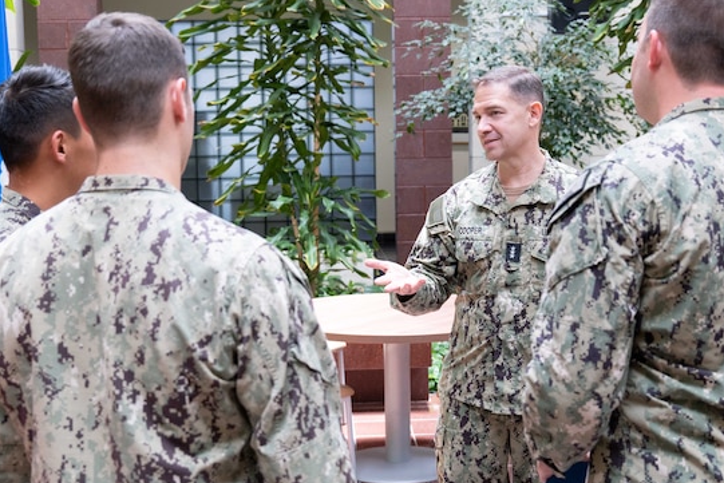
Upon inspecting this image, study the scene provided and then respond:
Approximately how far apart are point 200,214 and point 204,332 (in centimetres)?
18

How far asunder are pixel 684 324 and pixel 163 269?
858 millimetres

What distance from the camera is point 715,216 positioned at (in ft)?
5.25

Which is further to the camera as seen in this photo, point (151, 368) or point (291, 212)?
point (291, 212)

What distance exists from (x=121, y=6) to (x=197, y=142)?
197cm

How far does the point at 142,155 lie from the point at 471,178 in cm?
188

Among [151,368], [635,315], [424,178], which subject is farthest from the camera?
[424,178]

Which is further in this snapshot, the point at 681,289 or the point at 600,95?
the point at 600,95

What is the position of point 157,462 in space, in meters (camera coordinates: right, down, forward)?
(-0.28, 0.30, 1.34)

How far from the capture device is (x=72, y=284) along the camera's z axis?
1.39 meters

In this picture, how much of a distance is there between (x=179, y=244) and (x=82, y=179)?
2.42 ft

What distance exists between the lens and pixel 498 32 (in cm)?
669

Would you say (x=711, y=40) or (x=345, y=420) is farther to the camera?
(x=345, y=420)

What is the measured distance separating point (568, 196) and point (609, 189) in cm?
8

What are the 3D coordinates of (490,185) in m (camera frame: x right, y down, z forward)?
(0.40, -0.18, 3.04)

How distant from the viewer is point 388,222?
48.0 ft

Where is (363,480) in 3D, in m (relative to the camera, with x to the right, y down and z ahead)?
(0.01, 1.11, 4.49)

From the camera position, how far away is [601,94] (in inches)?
272

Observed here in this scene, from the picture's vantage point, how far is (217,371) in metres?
1.34

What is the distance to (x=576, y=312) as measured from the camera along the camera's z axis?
1.61 meters

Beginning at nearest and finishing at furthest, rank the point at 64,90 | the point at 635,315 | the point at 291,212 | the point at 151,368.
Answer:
the point at 151,368
the point at 635,315
the point at 64,90
the point at 291,212

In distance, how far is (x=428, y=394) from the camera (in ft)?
19.3

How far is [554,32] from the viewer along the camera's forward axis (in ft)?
22.3
